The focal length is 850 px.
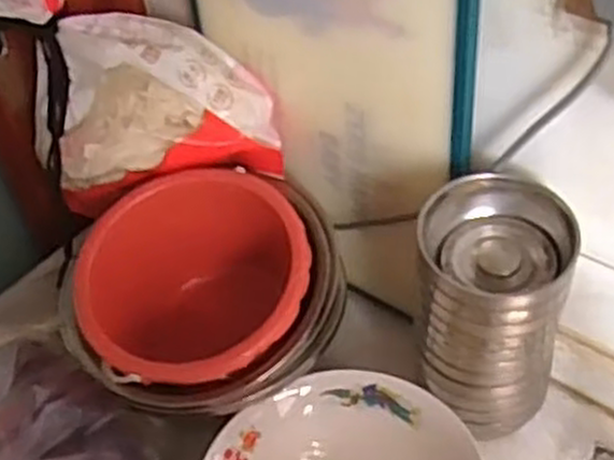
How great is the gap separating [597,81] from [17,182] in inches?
23.56

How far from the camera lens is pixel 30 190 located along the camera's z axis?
900 mm

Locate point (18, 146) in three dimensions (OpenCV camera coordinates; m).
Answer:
(-0.290, -0.085, 0.877)

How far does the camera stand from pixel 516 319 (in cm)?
63.1

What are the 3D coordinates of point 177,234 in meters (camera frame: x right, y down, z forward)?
(-0.118, 0.004, 0.791)

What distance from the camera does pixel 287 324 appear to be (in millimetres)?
691

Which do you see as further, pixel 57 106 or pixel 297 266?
pixel 57 106

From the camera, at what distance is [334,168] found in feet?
2.611

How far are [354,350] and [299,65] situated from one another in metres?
0.288

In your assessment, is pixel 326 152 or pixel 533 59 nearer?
pixel 533 59

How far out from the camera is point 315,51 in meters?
0.725

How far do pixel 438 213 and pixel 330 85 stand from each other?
7.03 inches

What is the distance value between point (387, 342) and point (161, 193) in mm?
271

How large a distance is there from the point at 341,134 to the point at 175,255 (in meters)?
0.190

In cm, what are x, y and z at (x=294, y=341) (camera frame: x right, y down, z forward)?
(-1.0, 9.3, 71.5)

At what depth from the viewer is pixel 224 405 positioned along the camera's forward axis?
72.5 cm

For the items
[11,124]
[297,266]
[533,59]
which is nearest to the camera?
[533,59]

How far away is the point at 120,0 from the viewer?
846 mm

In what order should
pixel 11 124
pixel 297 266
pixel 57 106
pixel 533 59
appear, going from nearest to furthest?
1. pixel 533 59
2. pixel 297 266
3. pixel 57 106
4. pixel 11 124

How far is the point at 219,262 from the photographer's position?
2.704 feet

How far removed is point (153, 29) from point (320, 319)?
29.4 cm

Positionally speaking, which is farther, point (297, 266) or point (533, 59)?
point (297, 266)

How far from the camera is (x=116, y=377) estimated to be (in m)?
0.694
